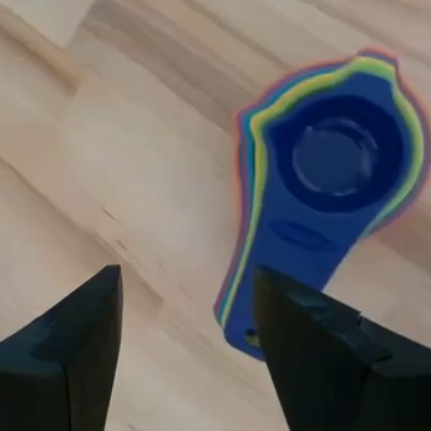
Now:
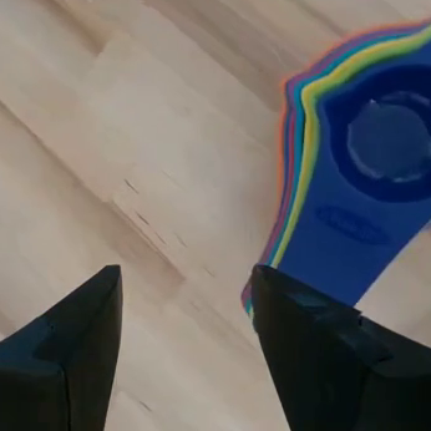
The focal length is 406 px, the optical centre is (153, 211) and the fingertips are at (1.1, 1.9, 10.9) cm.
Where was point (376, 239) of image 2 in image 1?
[324, 246]
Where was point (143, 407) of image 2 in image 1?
[130, 428]
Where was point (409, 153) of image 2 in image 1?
[345, 170]
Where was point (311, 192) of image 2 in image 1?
[264, 209]
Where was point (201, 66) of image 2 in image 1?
[166, 103]
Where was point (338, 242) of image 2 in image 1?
[291, 251]
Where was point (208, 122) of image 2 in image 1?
[176, 152]
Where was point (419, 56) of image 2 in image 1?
[343, 88]
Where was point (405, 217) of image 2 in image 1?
[346, 225]
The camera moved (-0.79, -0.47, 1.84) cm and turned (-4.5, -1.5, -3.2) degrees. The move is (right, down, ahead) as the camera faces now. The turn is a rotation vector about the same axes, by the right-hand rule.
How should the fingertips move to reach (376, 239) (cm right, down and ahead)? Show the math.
In image 1: (324, 246)
Lens distortion: small
Corrected for the turn = (324, 246) rotated by (4.5, 1.5, 3.2) degrees = (334, 224)
Parallax in x = 334 - 376 = -42 px
Pixels from centre = 334 - 153 = 181 px
Depth = (focal length * move right - pixels from centre * move ahead) / parallax = (406 * (-0.79) - 181 * 1.84) / (-42) = (-320.74 - 333.04) / (-42) = -653.78 / (-42) = 15.6 cm
Right of the camera = (x - centre x) * depth / focal length = (376 - 153) * 15.6 / 406 = 8.6 cm
Down from the camera = (y - centre y) * depth / focal length = (239 - 211) * 15.6 / 406 = 1.1 cm
From the fingertips = (right, down, depth) - fingertips = (8.6, 1.1, 15.6) - (1.1, 1.9, 10.9) = (7.5, -0.8, 4.7) cm
Between the fingers? no
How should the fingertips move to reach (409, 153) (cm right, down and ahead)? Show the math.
In image 1: (345, 170)
Lens distortion: small
Corrected for the turn = (345, 170) rotated by (4.5, 1.5, 3.2) degrees = (363, 148)
Parallax in x = 363 - 409 = -46 px
Pixels from centre = 363 - 153 = 210 px
Depth = (focal length * move right - pixels from centre * move ahead) / parallax = (406 * (-0.79) - 210 * 1.84) / (-46) = (-320.74 - 386.4) / (-46) = -707.14 / (-46) = 15.4 cm
Right of the camera = (x - centre x) * depth / focal length = (409 - 153) * 15.4 / 406 = 9.7 cm
Down from the camera = (y - centre y) * depth / focal length = (153 - 211) * 15.4 / 406 = -2.2 cm
From the fingertips = (right, down, depth) - fingertips = (9.7, -2.2, 15.4) - (1.1, 1.9, 10.9) = (8.6, -4.1, 4.5) cm
Between the fingers? no
